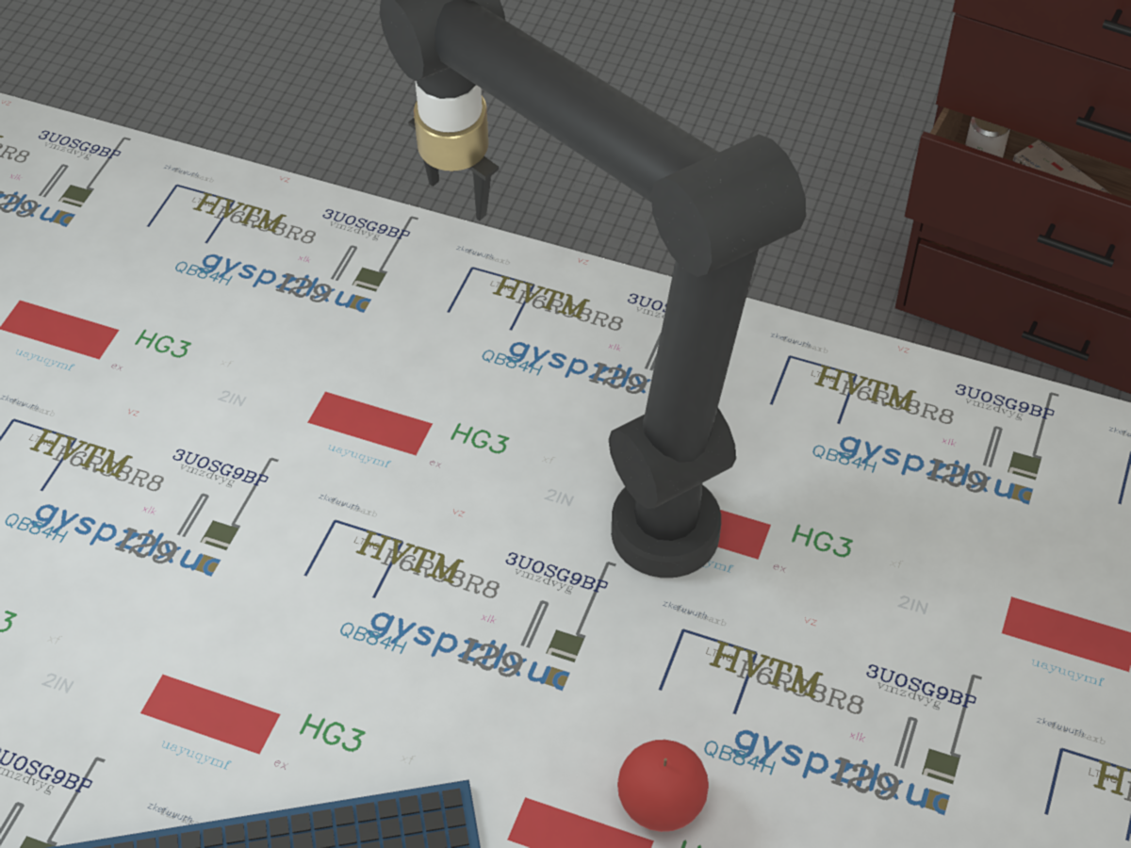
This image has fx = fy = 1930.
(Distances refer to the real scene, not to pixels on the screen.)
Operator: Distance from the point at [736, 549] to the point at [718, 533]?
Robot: 0.04m.
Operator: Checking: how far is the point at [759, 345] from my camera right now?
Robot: 2.03m.
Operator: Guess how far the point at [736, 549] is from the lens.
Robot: 1.87m.
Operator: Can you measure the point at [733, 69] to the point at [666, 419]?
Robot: 1.83m.
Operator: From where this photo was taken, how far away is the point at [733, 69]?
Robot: 3.39m.
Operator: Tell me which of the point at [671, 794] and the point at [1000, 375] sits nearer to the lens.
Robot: The point at [671, 794].
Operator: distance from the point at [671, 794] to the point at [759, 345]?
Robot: 0.57m.
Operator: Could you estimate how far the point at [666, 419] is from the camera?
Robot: 1.68m.
